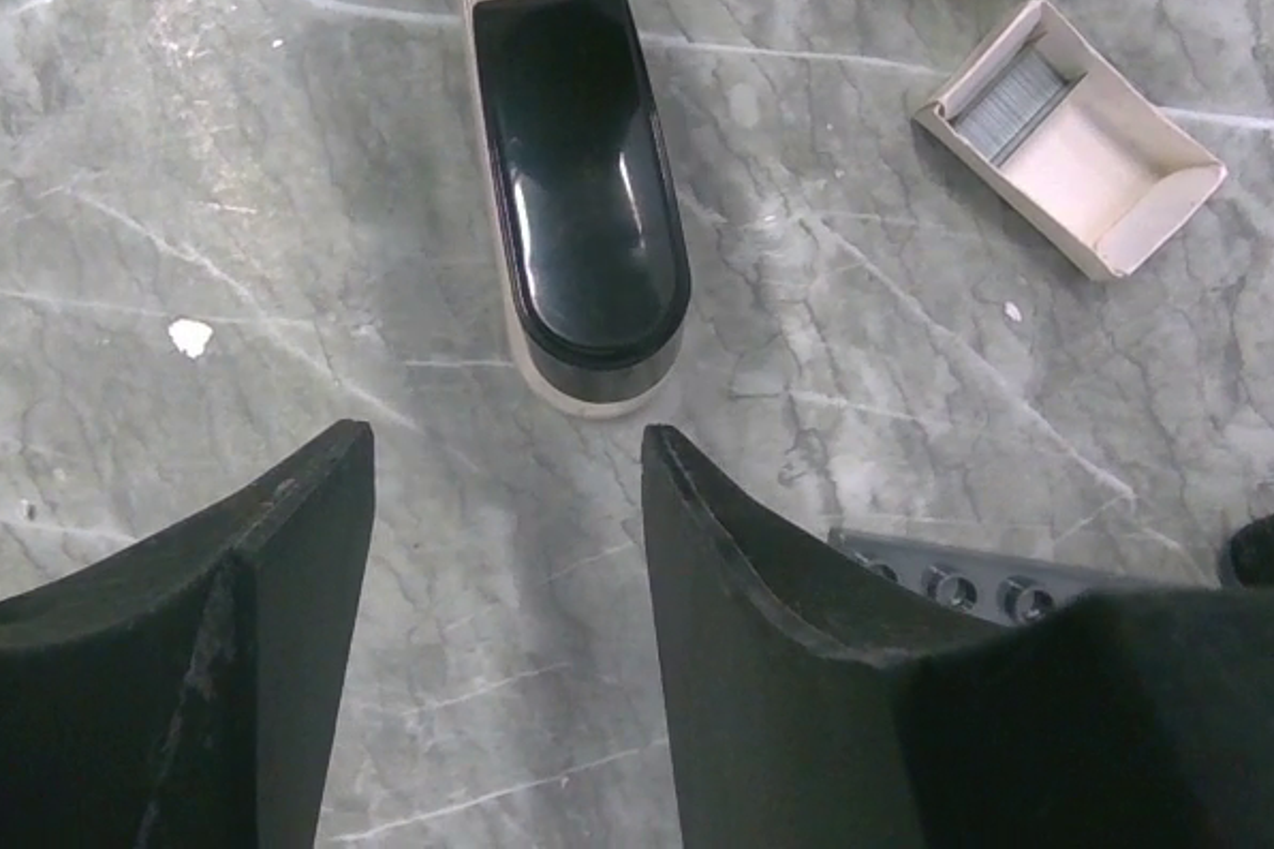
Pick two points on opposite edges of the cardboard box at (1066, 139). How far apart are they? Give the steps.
True size ≈ 5.4 cm
Endpoints: (974, 54), (1170, 235)
Size in the image = √((1170 - 974)² + (235 - 54)²) = 267 px
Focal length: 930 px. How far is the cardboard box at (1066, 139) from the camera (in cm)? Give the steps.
Depth = focal length · true size / size in the image = 930 · 5.4 / 267 = 18.8 cm
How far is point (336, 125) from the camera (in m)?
0.209
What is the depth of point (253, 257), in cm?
20.9
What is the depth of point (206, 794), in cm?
7.6
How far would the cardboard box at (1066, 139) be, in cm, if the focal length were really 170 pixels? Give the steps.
Depth = focal length · true size / size in the image = 170 · 5.4 / 267 = 3.4 cm
